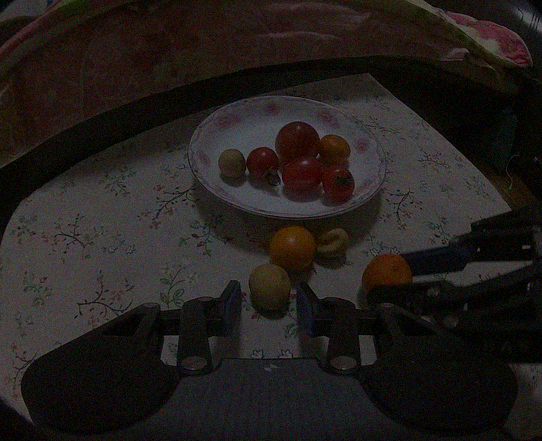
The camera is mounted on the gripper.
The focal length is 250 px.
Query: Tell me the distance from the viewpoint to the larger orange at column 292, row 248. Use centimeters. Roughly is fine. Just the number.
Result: 17
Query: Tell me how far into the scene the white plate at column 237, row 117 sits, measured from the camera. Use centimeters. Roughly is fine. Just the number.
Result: 26
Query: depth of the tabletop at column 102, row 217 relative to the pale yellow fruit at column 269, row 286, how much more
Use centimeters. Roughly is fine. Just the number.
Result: 5
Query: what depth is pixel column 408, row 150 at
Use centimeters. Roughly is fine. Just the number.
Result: 28
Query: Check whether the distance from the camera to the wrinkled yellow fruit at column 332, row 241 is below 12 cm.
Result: nope
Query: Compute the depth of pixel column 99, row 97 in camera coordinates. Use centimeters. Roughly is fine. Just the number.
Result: 21
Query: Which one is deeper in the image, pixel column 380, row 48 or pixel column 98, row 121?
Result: pixel column 380, row 48
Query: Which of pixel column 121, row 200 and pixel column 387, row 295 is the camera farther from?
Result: pixel column 121, row 200
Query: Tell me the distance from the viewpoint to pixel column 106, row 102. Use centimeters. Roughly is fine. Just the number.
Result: 22
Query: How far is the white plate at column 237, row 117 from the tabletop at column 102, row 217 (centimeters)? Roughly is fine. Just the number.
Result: 18
